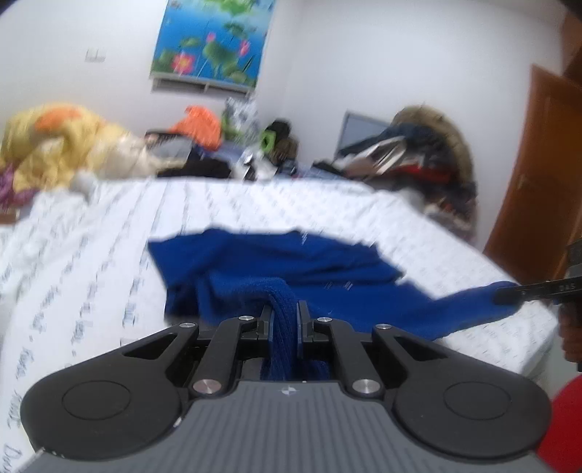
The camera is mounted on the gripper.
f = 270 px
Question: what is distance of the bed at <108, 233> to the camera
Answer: Roughly 17.7 in.

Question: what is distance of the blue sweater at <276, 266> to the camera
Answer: Roughly 17.7 in.

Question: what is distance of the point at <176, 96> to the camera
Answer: Roughly 79.7 in.

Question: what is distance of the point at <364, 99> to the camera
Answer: Roughly 93.4 in.

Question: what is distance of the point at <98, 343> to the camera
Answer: Roughly 9.5 in.

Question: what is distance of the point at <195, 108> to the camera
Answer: Roughly 62.7 in.

